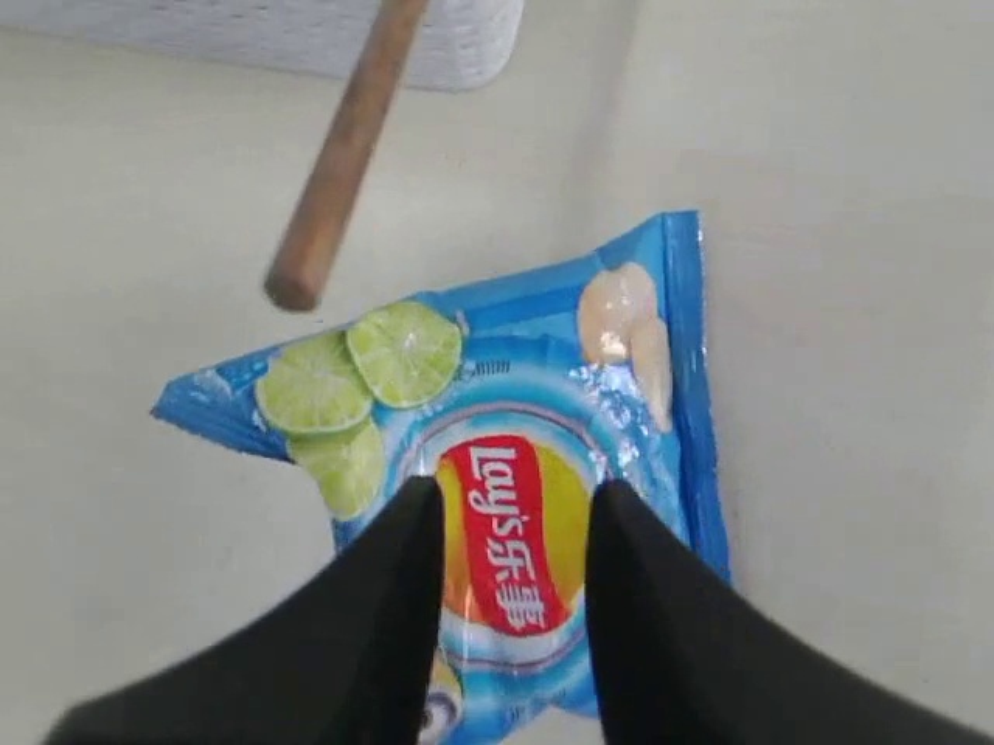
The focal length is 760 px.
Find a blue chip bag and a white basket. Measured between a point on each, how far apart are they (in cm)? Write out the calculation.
Blue chip bag: at (533, 387), depth ≈ 18.6 cm
White basket: at (463, 45), depth ≈ 20.5 cm
Difference in the image plane ≈ 9.2 cm
Depth difference = 20.5 − 18.6 = 1.9 cm
Total distance = √(difference in the image plane² + depth difference²) = √(9.2² + 1.9²) = 9.4 cm
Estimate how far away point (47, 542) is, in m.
0.232
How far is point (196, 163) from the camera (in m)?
0.234
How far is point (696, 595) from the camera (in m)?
0.083
